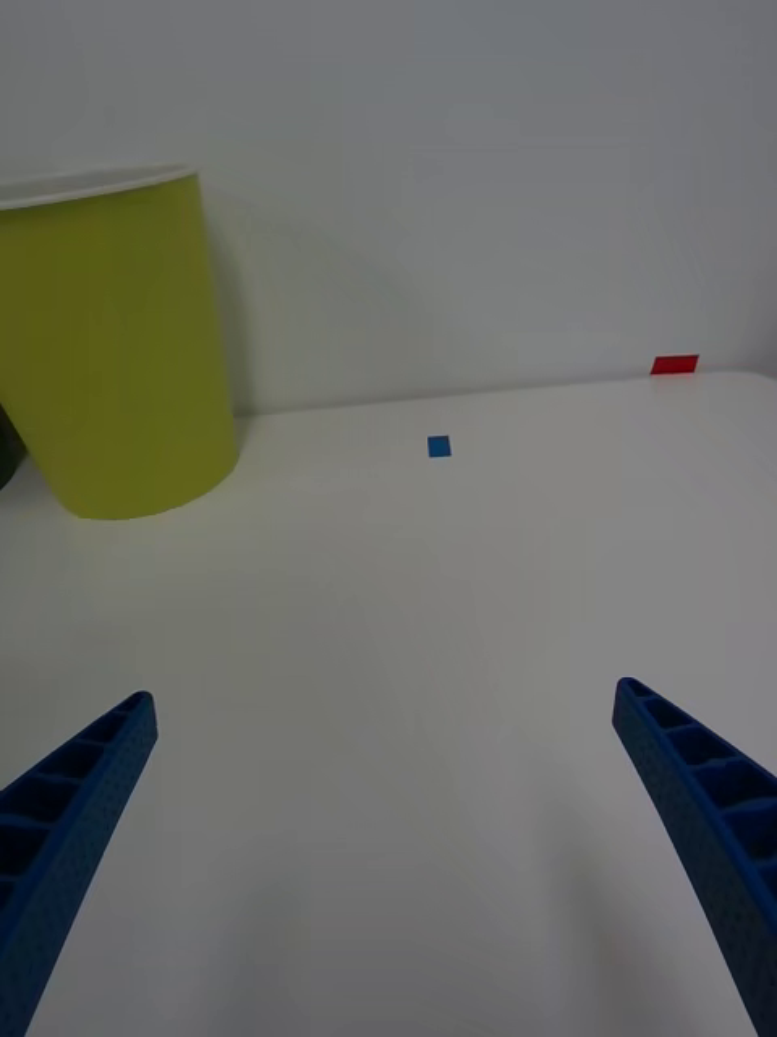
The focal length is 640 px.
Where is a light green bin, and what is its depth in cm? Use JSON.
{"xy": [114, 339], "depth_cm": 43.7}
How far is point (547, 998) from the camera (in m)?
0.22
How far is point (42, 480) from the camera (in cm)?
60.8
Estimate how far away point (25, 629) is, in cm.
43.2
